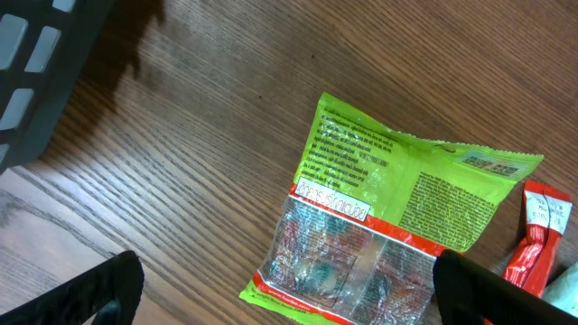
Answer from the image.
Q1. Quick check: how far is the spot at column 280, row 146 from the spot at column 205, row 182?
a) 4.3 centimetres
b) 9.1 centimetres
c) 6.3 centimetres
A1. c

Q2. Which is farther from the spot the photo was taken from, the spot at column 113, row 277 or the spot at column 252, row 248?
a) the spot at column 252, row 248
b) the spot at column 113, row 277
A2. a

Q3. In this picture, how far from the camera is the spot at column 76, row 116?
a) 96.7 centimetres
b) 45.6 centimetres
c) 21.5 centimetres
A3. c

